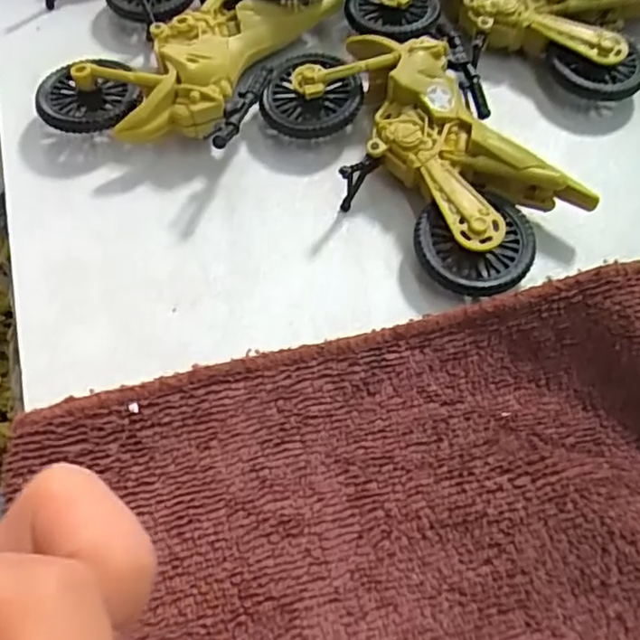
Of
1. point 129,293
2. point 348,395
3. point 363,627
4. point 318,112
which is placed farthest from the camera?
point 318,112

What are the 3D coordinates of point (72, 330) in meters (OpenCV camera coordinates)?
(-0.078, 0.003, 0.195)

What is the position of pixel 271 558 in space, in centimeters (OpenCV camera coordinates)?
(-1.2, 6.1, 15.9)

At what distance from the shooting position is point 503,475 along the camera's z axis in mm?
169

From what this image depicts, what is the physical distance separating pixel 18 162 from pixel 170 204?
6.1cm

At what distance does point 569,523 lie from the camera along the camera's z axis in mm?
161

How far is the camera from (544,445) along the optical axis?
172mm

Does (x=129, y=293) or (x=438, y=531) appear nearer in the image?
(x=438, y=531)

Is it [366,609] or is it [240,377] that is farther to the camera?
[240,377]

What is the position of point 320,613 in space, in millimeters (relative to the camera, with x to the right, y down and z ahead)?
(0, 73, 153)

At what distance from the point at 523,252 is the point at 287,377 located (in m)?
0.085

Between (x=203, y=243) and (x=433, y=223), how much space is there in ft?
0.251

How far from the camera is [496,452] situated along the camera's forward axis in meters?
0.172

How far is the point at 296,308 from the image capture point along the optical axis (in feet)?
0.647

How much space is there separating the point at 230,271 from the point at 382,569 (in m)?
0.102

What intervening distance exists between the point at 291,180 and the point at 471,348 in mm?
91

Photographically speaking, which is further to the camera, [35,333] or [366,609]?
[35,333]

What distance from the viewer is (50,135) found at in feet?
0.755

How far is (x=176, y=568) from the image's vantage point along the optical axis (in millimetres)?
157

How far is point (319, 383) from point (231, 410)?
1.04 inches

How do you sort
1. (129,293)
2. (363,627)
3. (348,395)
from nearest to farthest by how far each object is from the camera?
(363,627), (348,395), (129,293)

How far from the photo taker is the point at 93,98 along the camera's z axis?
22.3 centimetres

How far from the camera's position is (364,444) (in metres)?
0.174
